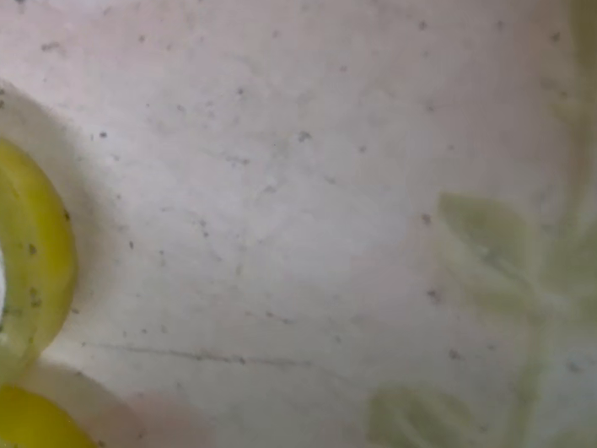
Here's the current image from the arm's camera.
The point at column 513, row 424 is how far from the camera?
Answer: It's about 108 mm away.
The point at column 121, row 377 is how far from the camera?
Answer: It's about 102 mm away.
The point at column 359, row 102 is how far from the camera?
Answer: It's about 102 mm away.
